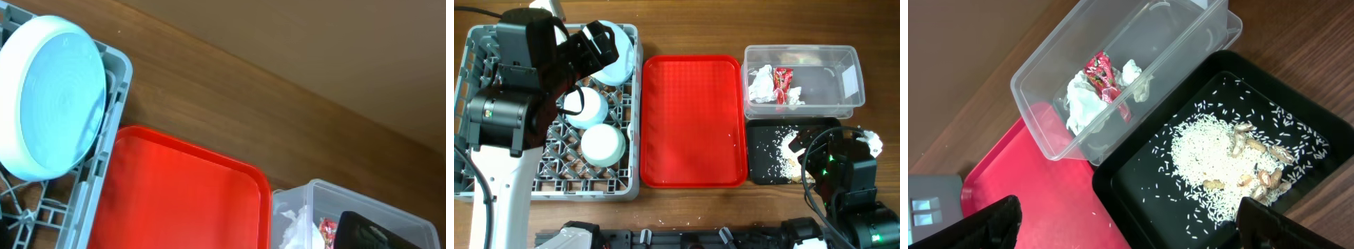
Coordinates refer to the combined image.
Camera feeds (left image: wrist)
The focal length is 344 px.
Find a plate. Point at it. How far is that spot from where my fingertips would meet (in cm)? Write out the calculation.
Where the fingertips would meet: pixel (169, 229), depth ≈ 9.5 cm
Plate: pixel (51, 99), depth ≈ 35.3 cm
Ahead = object depth − fingertip depth = 35.3 − 9.5 = 25.8 cm
Right of the fingertips ≈ -12.4 cm
Down from the fingertips ≈ -4.4 cm
Total distance = √(ahead² + right² + down²) = √(25.8² + (-12.4)² + (-4.4)²) = 29.0 cm
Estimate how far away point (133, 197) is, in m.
0.485
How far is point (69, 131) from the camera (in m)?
0.386
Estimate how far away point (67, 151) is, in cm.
38.4
